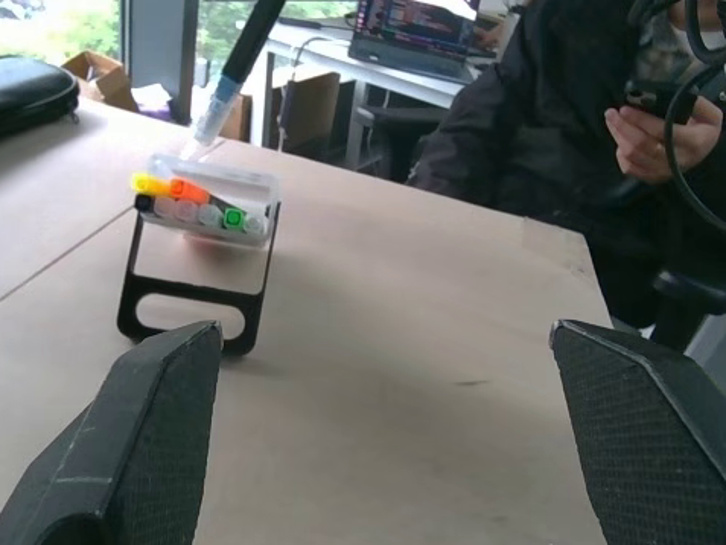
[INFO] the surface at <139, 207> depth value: 0.31 m
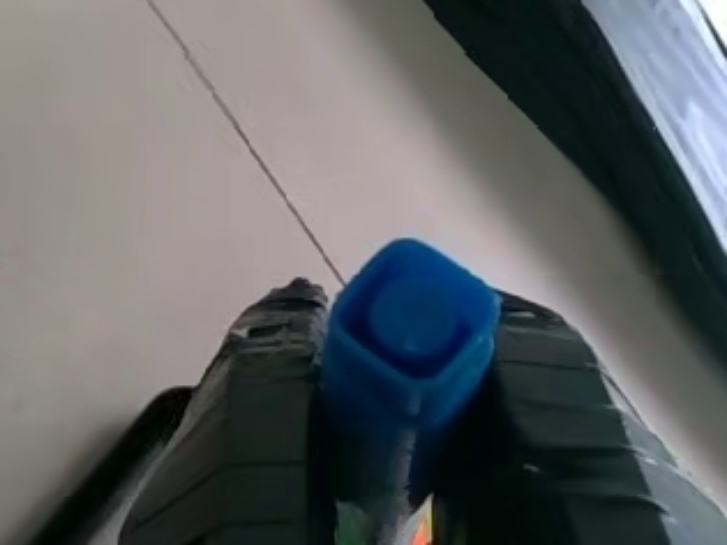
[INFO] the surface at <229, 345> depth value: 0.08 m
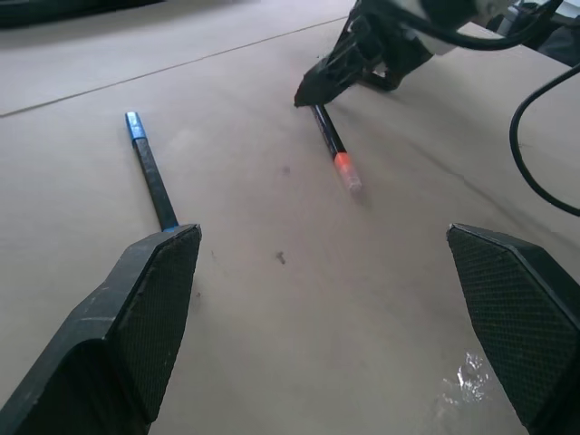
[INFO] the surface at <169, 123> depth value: 0.26 m
